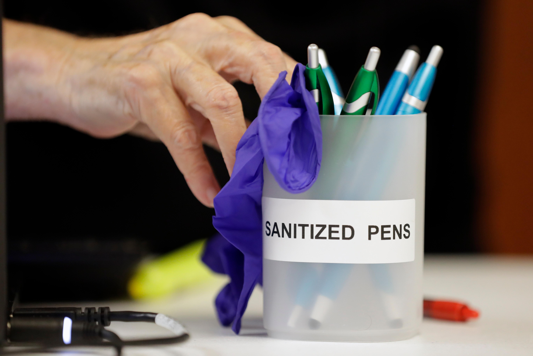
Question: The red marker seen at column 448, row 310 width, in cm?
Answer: roughly 1.0 centimetres

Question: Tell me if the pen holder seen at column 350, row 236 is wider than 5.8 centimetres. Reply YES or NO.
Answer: YES

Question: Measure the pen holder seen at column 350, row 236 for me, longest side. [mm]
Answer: roughly 108 millimetres

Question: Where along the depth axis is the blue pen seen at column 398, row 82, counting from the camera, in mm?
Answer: roughly 388 millimetres

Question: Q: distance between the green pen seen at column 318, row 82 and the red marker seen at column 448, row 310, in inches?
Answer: roughly 6.1 inches

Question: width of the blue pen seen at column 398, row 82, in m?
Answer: roughly 0.009 metres

